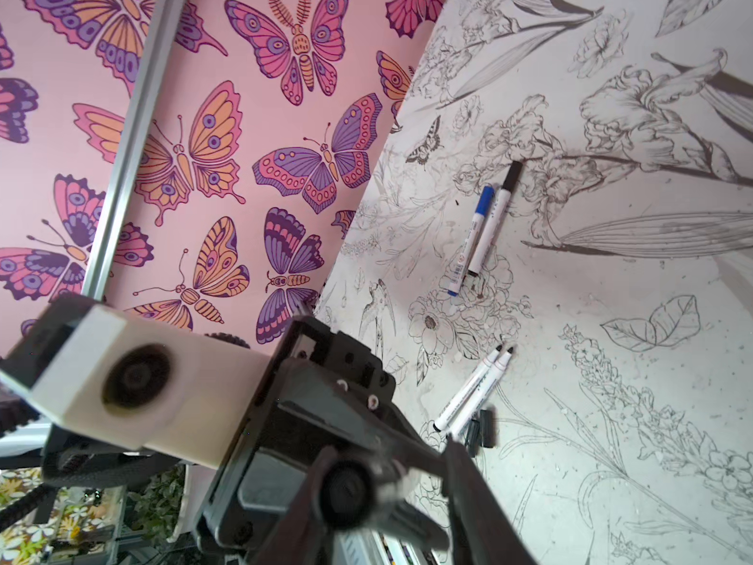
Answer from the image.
If the camera image were accidentally flipped horizontally twice, which side of the gripper would the black pen cap at column 512, row 176 be on, right or left?
right
Seen from the wrist camera, if the arm fetches the black pen cap at column 512, row 176 and brings it back to the gripper's starting point, is the trip back a move to the left?
yes
